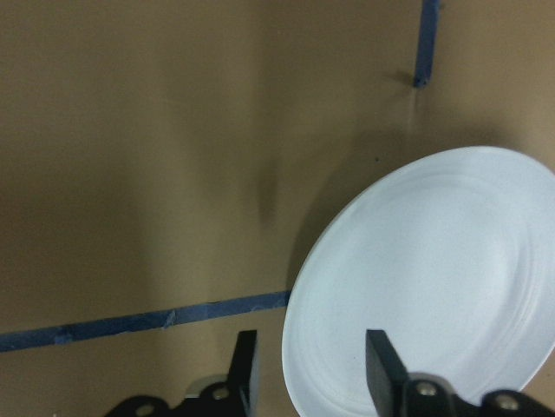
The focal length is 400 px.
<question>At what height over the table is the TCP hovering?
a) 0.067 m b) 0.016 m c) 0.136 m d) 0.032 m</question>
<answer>a</answer>
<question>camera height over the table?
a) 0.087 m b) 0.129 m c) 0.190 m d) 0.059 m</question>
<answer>c</answer>
